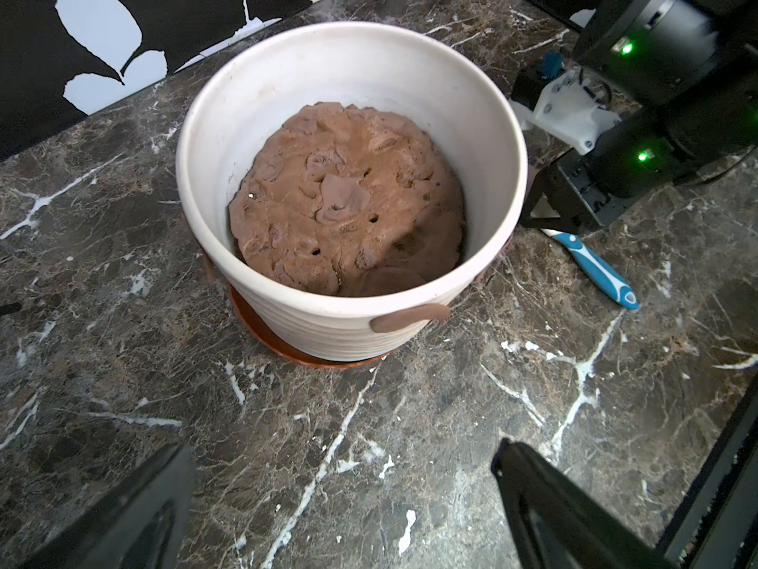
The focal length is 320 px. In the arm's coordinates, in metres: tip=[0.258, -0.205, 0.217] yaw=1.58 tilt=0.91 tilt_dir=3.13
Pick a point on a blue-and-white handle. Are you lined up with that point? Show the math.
Blue-and-white handle: pixel (596, 268)
Where the gripper would land if lowered straight down: (339, 444)
Gap right in the image ≈ 0.267 m
Gap up in the image ≈ 0.153 m
Image right, in the arm's axes = (cos(yaw), sin(yaw)) = (cos(1.58), sin(1.58)) = (-0.009, 1.000)
Image up, in the arm's axes = (-sin(yaw), cos(yaw)) = (-1.000, -0.009)
Move = gap right × image right + gap up × image up = 0.267 × (-0.009, 1.000) + 0.153 × (-1.000, -0.009) = (-0.155, 0.266) m
Target = tip + move = (0.258, -0.205) + (-0.155, 0.266) = (0.103, 0.061) m
Length of the move = √((-0.155)² + 0.266²) = 0.308 m
Lined up (within 0.02 m)? 0.308 ≥ 0.02, so no
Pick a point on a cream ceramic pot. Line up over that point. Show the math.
Cream ceramic pot: pixel (339, 325)
Where the gripper would land if lowered straight down: (339, 444)
Gap right in the image ≈ -0.002 m
Gap up in the image ≈ 0.051 m
Image right, in the arm's axes = (cos(yaw), sin(yaw)) = (cos(1.58), sin(1.58)) = (-0.009, 1.000)
Image up, in the arm's axes = (-sin(yaw), cos(yaw)) = (-1.000, -0.009)
Move = gap right × image right + gap up × image up = -0.002 × (-0.009, 1.000) + 0.051 × (-1.000, -0.009) = (-0.051, -0.002) m
Target = tip + move = (0.258, -0.205) + (-0.051, -0.002) = (0.207, -0.207) m
Length of the move = √((-0.051)² + (-0.002)²) = 0.051 m
Lined up before the move (within 0.02 m)? 0.051 ≥ 0.02, so no
